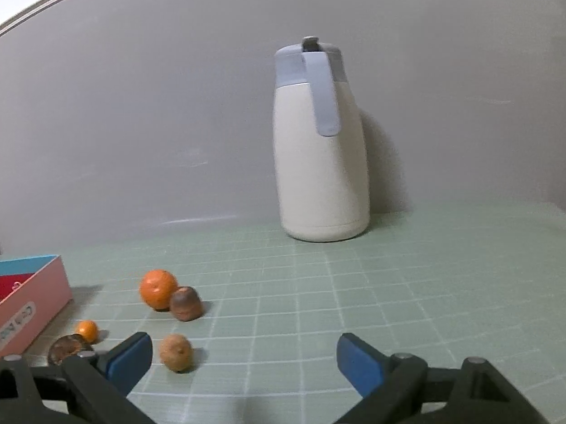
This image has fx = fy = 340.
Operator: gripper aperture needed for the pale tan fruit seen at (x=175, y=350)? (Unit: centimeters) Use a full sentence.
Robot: The physical width of the pale tan fruit seen at (x=175, y=350) comes out to 2.5 centimeters.
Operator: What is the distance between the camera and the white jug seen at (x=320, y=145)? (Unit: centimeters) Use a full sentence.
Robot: The depth of the white jug seen at (x=320, y=145) is 39.5 centimeters.
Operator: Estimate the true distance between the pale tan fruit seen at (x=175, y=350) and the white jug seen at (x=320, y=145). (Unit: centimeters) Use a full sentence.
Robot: The pale tan fruit seen at (x=175, y=350) and the white jug seen at (x=320, y=145) are 29.8 centimeters apart.
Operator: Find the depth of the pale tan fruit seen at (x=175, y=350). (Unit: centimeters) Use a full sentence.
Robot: The estimated depth of the pale tan fruit seen at (x=175, y=350) from the camera is 23.4 centimeters.
